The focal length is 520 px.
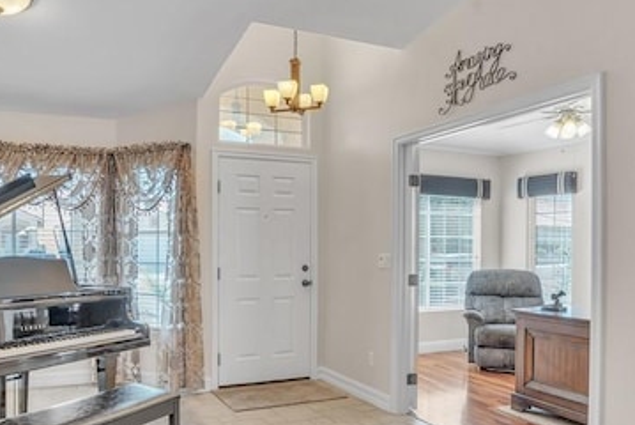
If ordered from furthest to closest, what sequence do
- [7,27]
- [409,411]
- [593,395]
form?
[409,411], [7,27], [593,395]

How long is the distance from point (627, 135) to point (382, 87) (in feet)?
6.67

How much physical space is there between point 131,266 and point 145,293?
28 centimetres

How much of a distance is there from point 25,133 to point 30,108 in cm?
23

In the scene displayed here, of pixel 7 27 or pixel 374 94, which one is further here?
pixel 374 94

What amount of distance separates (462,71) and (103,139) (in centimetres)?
322

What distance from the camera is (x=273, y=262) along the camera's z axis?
16.1ft

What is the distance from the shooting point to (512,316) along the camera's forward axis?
614 cm

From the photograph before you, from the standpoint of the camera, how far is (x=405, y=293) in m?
4.13

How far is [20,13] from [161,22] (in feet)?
2.90

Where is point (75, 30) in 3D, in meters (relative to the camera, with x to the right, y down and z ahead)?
(-1.67, -1.24, 3.51)

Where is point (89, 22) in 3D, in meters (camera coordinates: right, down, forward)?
(-1.54, -1.27, 3.44)

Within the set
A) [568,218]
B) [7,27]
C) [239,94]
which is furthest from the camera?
[568,218]

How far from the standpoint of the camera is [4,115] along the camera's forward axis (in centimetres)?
445

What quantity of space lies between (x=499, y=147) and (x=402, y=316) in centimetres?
366

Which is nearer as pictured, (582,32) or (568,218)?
(582,32)

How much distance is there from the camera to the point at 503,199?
24.2ft

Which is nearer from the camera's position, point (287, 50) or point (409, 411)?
point (409, 411)

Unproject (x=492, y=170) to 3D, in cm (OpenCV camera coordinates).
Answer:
(231, -53, 739)

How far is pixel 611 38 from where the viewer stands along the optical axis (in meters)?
2.81

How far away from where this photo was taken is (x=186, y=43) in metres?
3.81

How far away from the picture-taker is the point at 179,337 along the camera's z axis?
445 centimetres

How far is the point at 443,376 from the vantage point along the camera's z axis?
17.8 feet
